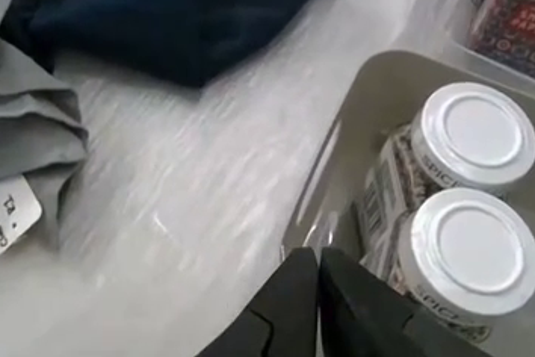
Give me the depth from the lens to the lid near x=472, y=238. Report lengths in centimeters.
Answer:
16.1 centimeters
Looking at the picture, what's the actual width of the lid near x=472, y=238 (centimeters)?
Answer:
4.4 centimeters
